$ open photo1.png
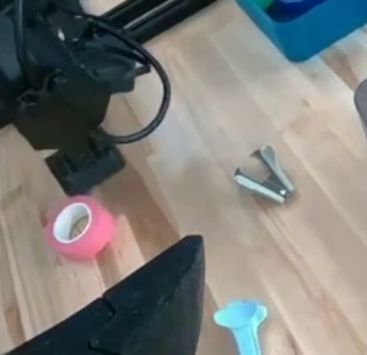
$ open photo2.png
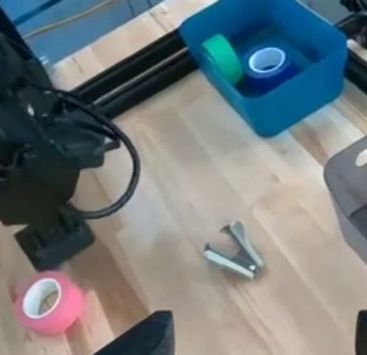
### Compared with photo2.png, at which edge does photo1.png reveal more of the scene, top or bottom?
Bottom.

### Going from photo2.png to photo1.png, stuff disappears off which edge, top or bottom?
Top.

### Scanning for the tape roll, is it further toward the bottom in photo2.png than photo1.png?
Yes.

